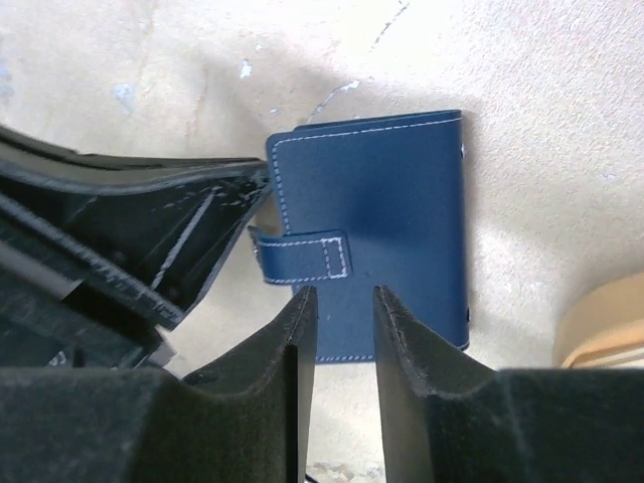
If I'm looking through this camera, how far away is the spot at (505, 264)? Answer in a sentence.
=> It's 18.4 cm away.
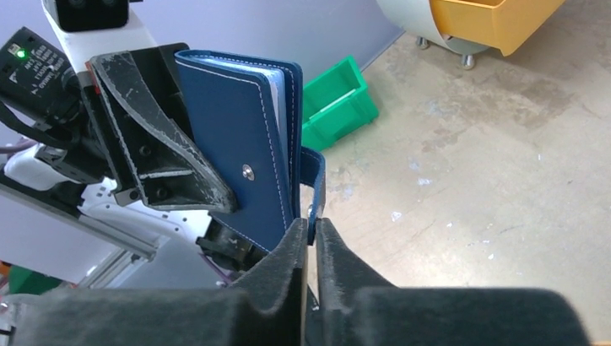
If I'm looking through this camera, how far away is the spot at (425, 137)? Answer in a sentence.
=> It's 61.6 cm away.
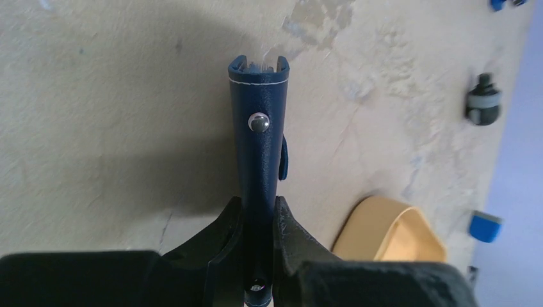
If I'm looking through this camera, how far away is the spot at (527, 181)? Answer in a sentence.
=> It's 52.9 cm away.
